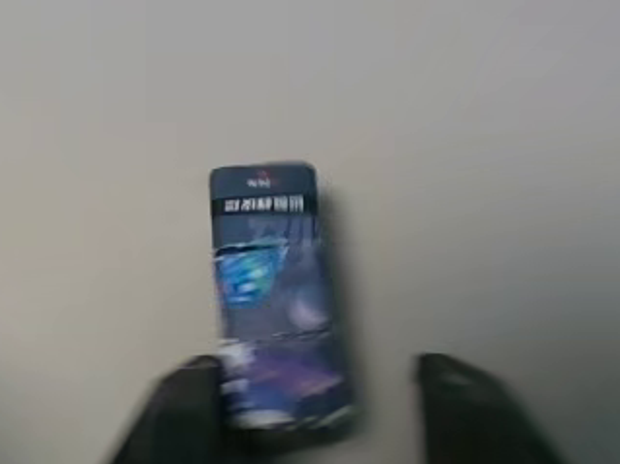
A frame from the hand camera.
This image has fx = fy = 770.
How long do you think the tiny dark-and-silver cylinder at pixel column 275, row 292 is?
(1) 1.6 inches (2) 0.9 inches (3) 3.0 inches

1

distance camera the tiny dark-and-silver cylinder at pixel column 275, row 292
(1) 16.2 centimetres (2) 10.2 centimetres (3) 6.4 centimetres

2

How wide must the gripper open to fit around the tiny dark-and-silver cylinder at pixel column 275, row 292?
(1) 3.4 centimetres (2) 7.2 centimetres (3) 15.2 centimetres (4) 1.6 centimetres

4

